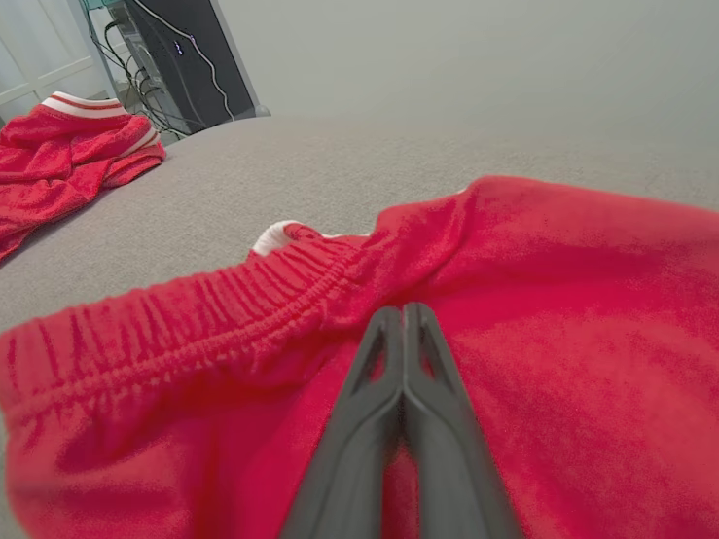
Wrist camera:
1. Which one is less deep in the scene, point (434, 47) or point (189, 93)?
Point (434, 47).
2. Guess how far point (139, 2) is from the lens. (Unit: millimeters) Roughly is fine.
1464 mm.
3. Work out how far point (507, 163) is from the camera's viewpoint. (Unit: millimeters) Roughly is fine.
267 mm.
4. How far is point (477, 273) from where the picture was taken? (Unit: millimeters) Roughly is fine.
115 mm.
